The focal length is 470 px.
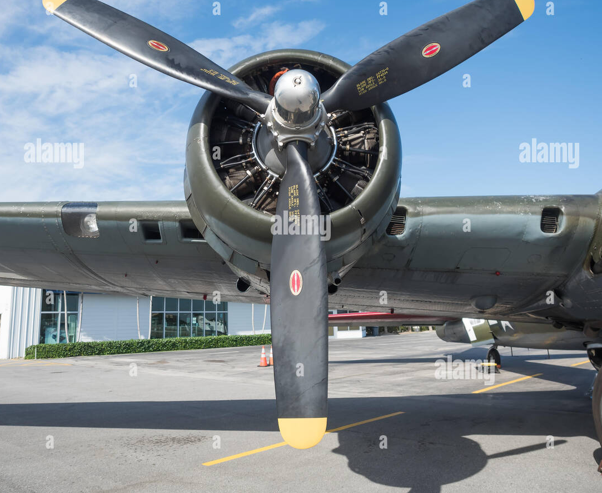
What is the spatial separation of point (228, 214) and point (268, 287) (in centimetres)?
120

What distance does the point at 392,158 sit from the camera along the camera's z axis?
189 inches

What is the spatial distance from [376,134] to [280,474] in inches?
160

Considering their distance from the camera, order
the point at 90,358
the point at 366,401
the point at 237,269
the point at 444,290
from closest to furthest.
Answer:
the point at 237,269 < the point at 444,290 < the point at 366,401 < the point at 90,358

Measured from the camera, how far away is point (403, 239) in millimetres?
5780

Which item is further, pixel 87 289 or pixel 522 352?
pixel 522 352

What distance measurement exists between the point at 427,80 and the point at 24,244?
5935 millimetres

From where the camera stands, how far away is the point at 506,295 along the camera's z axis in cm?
697

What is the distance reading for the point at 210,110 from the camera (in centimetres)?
503

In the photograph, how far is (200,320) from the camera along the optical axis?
37.7 m

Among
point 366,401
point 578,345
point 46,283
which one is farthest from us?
point 578,345

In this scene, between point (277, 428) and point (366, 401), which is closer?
point (277, 428)

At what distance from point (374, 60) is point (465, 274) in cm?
310

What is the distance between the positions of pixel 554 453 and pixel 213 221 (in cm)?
547

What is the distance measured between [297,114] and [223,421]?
250 inches

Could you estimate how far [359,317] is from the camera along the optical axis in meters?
19.1

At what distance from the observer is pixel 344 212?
4571mm

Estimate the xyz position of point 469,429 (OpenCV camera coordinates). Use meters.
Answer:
(2.77, 3.02, 7.67)

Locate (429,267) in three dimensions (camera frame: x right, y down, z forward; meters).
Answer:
(1.71, 0.28, 6.21)

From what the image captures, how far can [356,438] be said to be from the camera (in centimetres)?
714

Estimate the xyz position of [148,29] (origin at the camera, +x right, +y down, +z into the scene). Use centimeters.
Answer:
(-162, -231, 499)

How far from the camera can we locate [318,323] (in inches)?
161

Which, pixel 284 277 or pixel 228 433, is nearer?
pixel 284 277
